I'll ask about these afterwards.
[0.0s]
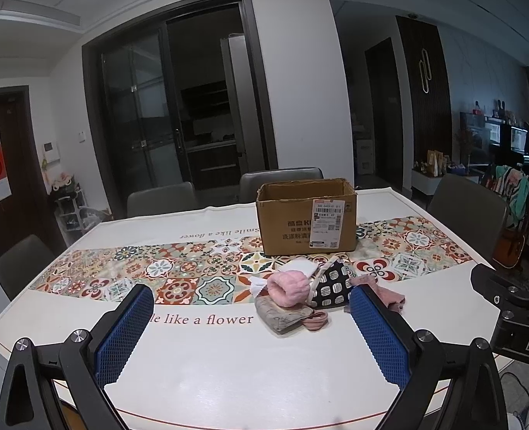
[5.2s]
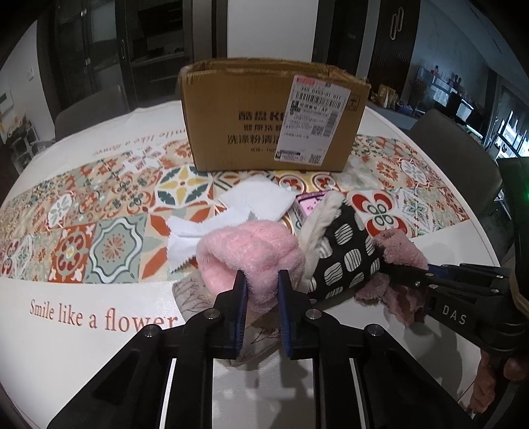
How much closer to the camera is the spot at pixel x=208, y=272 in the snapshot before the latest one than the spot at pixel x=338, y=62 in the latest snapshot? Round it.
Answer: 162 cm
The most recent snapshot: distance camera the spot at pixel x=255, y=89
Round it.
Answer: About 19 cm
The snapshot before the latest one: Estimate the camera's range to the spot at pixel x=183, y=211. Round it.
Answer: About 99 cm
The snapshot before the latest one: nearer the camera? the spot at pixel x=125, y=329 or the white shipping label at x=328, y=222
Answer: The spot at pixel x=125, y=329
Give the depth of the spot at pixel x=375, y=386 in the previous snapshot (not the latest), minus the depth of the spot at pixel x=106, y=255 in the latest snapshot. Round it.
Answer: 5 cm
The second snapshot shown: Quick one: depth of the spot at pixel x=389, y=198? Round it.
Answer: About 28 cm
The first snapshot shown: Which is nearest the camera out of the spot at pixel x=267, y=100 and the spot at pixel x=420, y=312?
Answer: The spot at pixel x=420, y=312
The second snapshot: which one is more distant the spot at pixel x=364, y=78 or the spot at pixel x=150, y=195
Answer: The spot at pixel x=364, y=78
